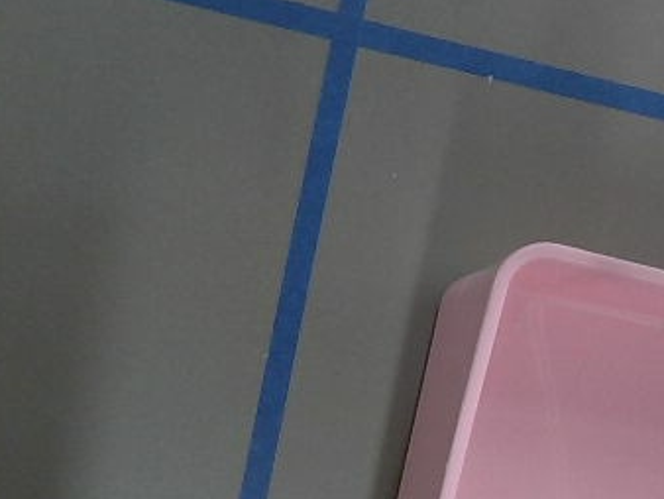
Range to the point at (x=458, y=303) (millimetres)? 300 mm
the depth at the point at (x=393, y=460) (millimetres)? 343 mm
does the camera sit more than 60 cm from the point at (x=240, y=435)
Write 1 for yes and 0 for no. 0
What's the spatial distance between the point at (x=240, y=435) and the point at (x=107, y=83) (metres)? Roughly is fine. 0.14 m
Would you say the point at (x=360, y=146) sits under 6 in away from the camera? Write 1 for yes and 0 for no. 0
